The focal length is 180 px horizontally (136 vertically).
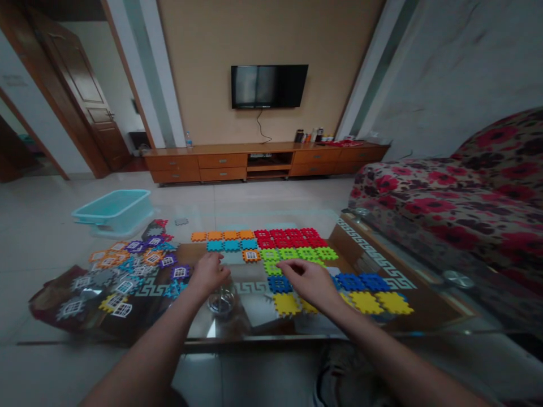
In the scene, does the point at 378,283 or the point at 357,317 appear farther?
the point at 378,283

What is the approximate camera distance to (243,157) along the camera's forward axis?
1.793 m

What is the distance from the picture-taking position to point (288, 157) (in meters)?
2.317

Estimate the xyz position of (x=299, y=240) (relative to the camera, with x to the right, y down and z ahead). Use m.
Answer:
(0.088, 0.166, 0.630)

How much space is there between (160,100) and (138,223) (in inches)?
68.37

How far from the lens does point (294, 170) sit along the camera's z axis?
80.73 inches

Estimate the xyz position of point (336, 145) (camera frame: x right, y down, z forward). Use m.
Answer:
(0.644, -0.791, 2.028)

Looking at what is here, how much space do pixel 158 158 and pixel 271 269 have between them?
1.868m

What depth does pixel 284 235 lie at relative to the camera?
2.132ft

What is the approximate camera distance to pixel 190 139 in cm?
185.3

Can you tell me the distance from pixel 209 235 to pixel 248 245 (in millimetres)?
151

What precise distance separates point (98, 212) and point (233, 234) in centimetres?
47.8

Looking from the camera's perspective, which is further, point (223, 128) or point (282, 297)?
point (223, 128)

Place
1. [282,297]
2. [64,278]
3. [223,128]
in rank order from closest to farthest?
[282,297] → [64,278] → [223,128]

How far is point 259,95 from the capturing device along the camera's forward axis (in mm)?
4224

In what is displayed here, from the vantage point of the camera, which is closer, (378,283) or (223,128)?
(378,283)

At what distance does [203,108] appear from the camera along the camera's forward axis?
67.19 inches

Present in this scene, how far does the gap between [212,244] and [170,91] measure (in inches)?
76.14

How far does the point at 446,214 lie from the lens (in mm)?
976

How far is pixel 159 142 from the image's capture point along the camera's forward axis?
1.741 m

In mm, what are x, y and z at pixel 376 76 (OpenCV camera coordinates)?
(943, -1557, 1895)

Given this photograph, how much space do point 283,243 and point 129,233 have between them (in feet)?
1.840

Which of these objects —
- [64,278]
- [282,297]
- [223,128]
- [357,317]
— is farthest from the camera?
[223,128]
